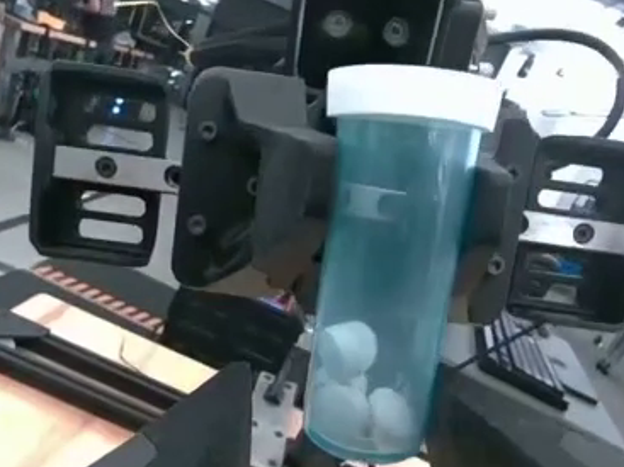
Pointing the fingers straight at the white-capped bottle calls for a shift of 1 centimeter right and 3 centimeters up.
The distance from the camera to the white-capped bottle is 9 centimeters.
